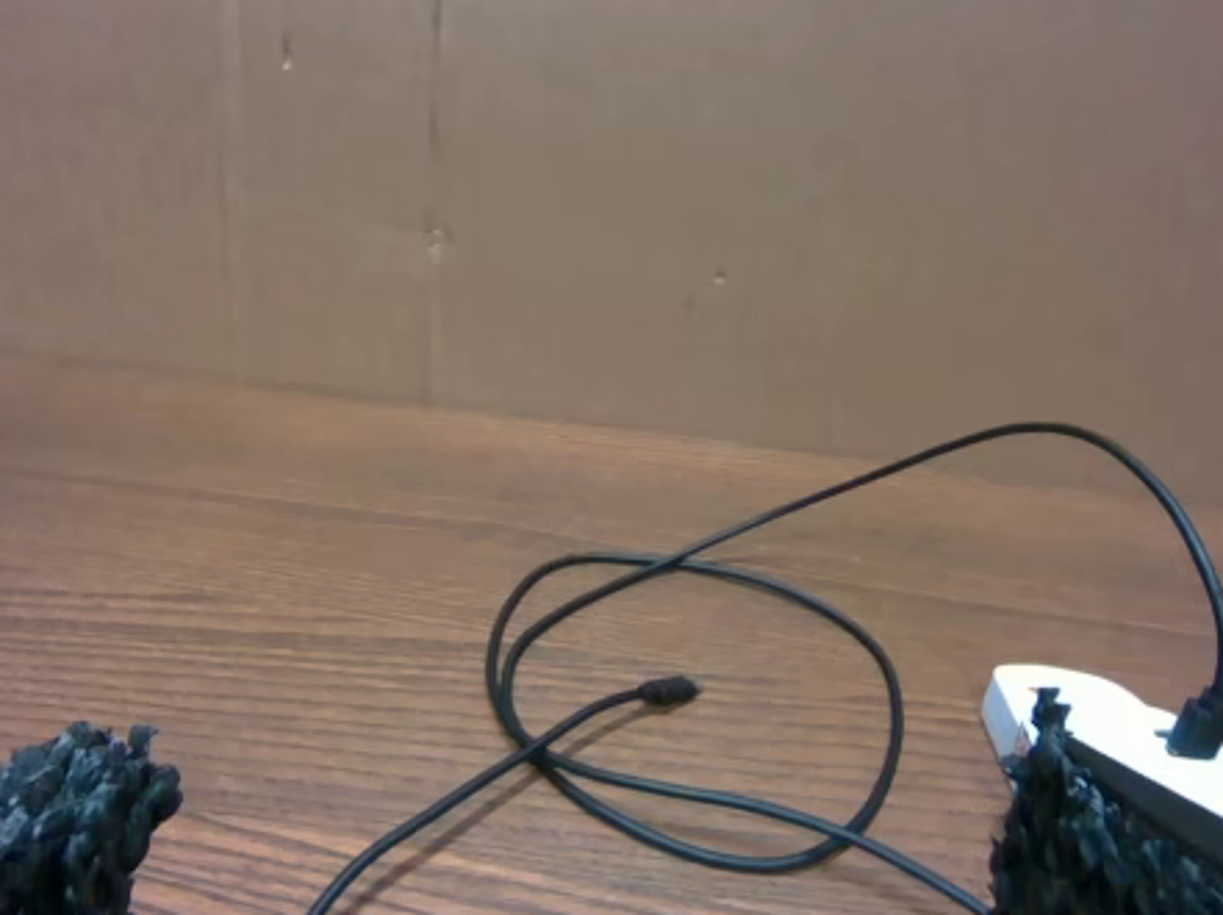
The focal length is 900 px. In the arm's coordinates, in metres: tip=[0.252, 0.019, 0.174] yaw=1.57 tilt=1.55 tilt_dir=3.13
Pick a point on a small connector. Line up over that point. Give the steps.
Small connector: at (1207, 716)
Spot straight below the gripper: below the picture
Gap right in the picture ≈ 0.208 m
Gap up in the picture ≈ 0.148 m
Picture right, in the arm's axes = (cos(yaw), sin(yaw)) = (cos(1.57), sin(1.57)) = (0.001, 1.000)
Picture up, in the arm's axes = (-sin(yaw), cos(yaw)) = (-1.000, 0.001)
Move = gap right × picture right + gap up × picture up = 0.208 × (0.001, 1.000) + 0.148 × (-1.000, 0.001) = (-0.148, 0.208) m
New position = tip + move = (0.252, 0.019) + (-0.148, 0.208) = (0.104, 0.227) m
Distance to move = √((-0.148)² + 0.208²) = 0.255 m
Lined up before moving (within 0.02 m)? 0.255 ≥ 0.02, so no
